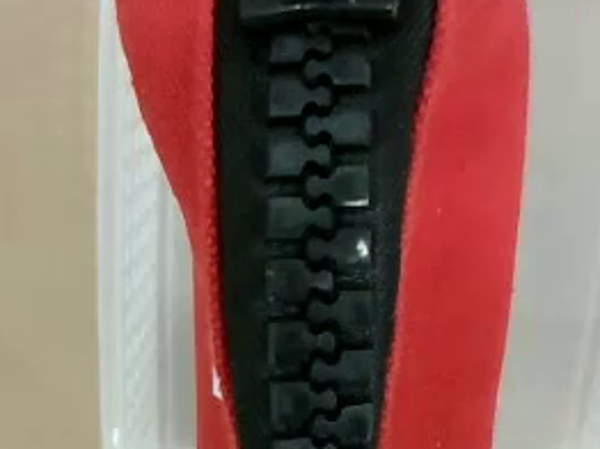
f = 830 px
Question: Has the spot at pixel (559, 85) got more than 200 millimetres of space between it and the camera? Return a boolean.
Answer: True

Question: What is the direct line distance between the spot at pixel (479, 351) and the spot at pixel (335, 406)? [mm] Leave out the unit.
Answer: 56

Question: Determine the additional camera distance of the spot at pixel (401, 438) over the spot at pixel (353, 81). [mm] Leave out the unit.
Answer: 49

